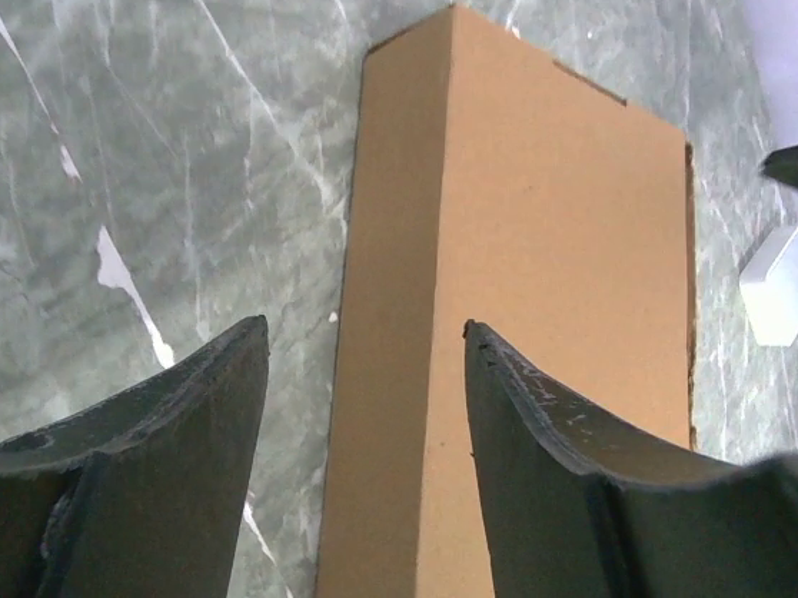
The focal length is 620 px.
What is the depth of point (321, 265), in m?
0.264
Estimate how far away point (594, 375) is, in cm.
27.2
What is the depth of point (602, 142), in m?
0.293
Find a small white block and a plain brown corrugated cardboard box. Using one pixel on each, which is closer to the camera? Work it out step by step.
Small white block: at (777, 275), depth ≈ 51.2 cm
Plain brown corrugated cardboard box: at (519, 205), depth ≈ 25.2 cm
Depths: 25.2 < 51.2
Closer: plain brown corrugated cardboard box
